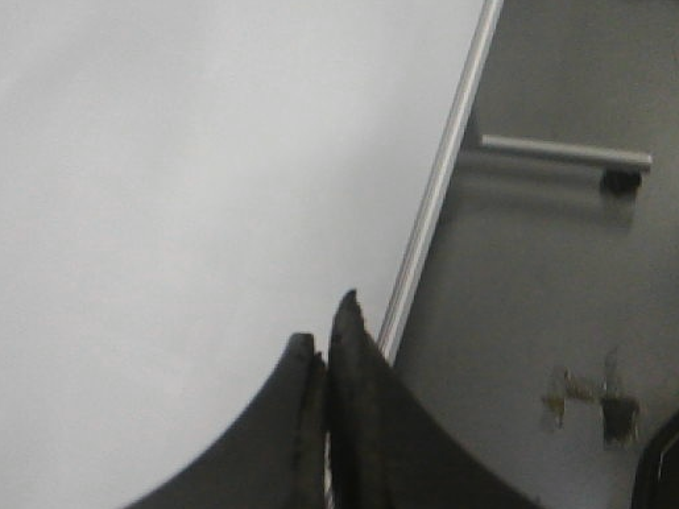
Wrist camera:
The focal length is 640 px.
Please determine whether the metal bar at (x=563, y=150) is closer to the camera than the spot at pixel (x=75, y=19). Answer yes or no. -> no
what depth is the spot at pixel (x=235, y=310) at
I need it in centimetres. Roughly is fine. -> 33 cm
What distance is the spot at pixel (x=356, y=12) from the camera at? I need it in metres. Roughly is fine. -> 0.38 m
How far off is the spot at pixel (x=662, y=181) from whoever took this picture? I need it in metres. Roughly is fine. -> 1.14 m
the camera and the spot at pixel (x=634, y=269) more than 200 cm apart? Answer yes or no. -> no
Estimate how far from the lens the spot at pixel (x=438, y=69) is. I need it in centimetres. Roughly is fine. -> 44 cm
